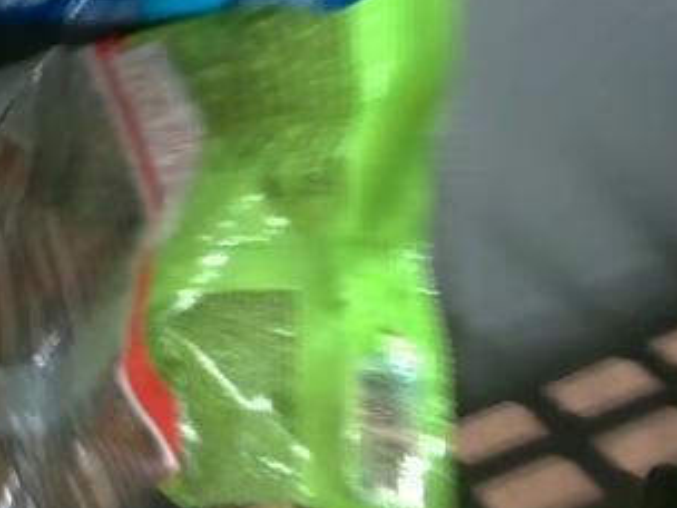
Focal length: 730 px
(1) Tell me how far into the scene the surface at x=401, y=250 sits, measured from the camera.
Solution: approximately 7.3 in
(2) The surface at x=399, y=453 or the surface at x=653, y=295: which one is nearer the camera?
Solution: the surface at x=399, y=453
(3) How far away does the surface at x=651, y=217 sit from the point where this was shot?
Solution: approximately 9.4 in
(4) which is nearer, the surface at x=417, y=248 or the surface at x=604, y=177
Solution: the surface at x=417, y=248
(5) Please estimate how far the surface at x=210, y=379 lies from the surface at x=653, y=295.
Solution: approximately 5.8 in
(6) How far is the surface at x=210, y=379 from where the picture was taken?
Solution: approximately 6.9 in
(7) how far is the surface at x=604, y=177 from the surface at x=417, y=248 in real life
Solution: approximately 2.9 in
